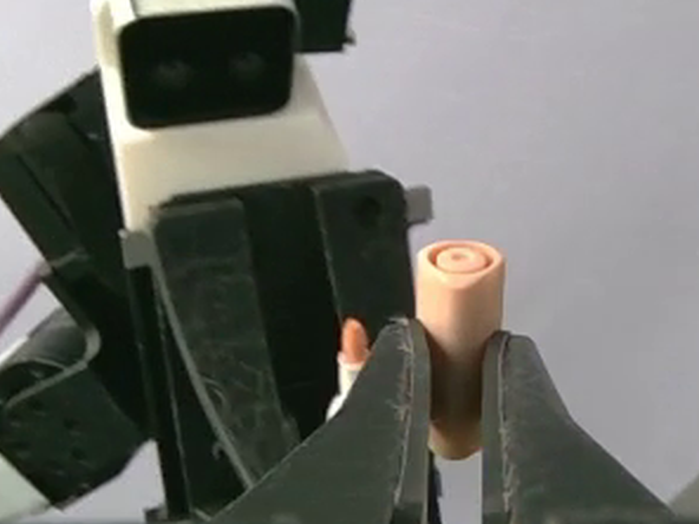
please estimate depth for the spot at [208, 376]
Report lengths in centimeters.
23.3 cm
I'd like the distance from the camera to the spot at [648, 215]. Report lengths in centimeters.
75.8 cm
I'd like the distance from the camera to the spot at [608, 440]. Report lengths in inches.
31.3 in
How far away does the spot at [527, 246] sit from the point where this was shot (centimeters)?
76.3 cm
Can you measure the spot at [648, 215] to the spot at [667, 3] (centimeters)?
15.9 cm
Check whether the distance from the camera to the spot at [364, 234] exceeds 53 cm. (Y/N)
N
